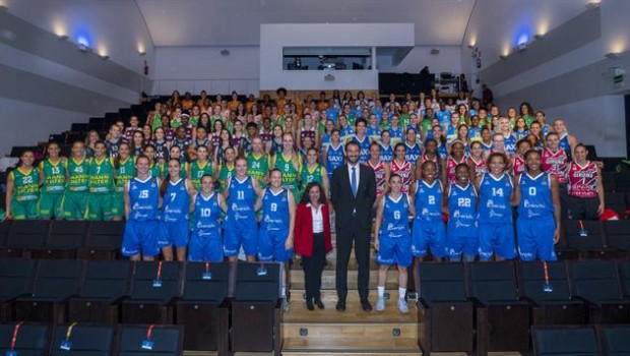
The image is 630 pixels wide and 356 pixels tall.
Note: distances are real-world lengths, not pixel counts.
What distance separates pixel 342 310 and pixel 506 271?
6.10 ft

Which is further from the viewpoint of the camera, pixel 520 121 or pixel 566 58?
pixel 566 58

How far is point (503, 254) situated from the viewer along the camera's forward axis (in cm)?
559

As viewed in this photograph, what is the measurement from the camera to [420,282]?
16.7ft

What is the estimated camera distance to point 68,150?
10.0m

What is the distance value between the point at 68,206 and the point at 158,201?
1766mm

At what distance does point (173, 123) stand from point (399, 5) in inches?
427

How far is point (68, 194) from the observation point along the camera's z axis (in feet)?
22.1

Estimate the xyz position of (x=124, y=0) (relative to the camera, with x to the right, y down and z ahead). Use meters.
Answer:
(-6.55, -6.09, 16.30)

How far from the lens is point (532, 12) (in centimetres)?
1389

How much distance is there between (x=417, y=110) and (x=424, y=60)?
9.44 metres

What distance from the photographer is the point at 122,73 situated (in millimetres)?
16172

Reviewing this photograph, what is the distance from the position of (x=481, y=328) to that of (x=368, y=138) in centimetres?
408

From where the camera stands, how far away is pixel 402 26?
1538cm

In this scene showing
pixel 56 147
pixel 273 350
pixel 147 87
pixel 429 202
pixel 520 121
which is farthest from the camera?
pixel 147 87

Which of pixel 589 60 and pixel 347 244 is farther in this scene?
pixel 589 60

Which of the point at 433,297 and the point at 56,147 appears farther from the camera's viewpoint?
the point at 56,147

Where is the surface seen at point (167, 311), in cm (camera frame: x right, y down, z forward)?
(-145, 131, 464)

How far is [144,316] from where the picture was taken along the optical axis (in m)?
4.62

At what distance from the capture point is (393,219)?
546cm

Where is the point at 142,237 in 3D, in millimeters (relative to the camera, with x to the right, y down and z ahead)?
(-2086, 720, 5742)

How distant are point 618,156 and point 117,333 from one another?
10.6m

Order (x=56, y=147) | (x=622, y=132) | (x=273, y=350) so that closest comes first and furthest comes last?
(x=273, y=350) < (x=56, y=147) < (x=622, y=132)
